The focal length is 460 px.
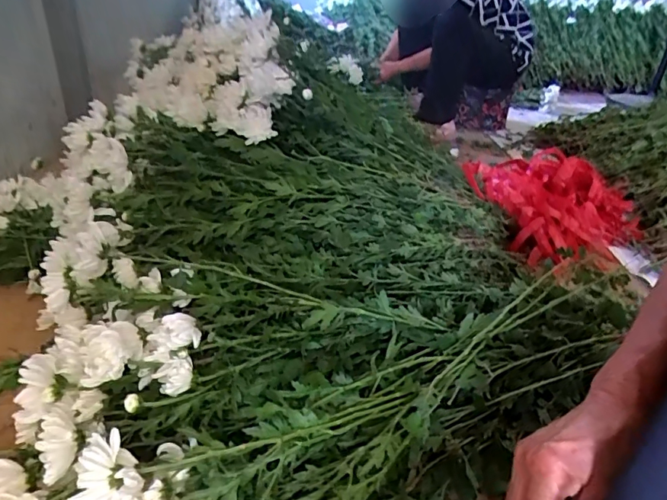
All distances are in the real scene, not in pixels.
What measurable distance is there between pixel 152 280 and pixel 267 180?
0.792 ft

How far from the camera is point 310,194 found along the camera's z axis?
2.425 ft

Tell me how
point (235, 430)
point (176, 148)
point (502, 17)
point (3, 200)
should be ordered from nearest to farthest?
point (235, 430) → point (176, 148) → point (3, 200) → point (502, 17)

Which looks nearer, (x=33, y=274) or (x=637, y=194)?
(x=33, y=274)

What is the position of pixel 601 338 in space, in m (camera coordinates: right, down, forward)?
(0.372, 0.123, 0.641)

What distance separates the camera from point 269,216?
0.680 meters

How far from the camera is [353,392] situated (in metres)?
0.502

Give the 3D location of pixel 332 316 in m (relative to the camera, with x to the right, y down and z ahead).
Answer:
(-0.001, 0.077, 0.535)

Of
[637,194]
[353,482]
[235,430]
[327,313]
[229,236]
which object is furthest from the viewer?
[637,194]

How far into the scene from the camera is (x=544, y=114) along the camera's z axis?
2457mm

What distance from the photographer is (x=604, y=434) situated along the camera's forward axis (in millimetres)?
322

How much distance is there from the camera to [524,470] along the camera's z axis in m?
0.335

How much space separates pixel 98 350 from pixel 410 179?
1.964ft

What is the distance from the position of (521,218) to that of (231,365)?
29.58 inches

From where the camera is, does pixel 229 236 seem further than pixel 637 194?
No

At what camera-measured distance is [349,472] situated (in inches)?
16.97

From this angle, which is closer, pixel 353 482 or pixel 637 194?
pixel 353 482

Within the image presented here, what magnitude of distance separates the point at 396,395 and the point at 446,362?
0.254ft

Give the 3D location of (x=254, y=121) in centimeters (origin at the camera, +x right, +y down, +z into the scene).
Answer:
(-12.2, -20.0, 72.2)

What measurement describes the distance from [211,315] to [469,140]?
175.9 cm

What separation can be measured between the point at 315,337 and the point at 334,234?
0.211 metres

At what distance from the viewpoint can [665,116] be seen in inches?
57.17

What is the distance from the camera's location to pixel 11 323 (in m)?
0.684
